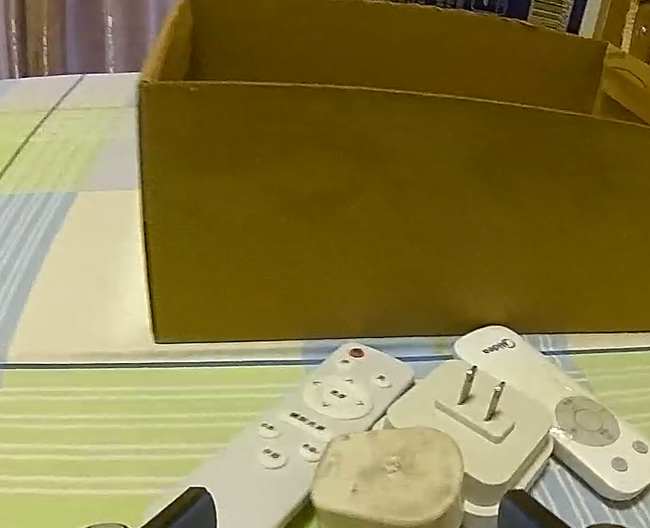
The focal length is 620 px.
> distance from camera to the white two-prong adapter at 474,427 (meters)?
0.228m
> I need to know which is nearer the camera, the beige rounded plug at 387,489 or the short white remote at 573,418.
The beige rounded plug
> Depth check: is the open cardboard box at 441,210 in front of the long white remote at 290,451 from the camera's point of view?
No
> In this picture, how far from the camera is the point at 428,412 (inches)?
9.2in
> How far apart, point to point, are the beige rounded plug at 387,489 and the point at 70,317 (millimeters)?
196mm
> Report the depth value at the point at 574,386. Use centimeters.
27.7cm
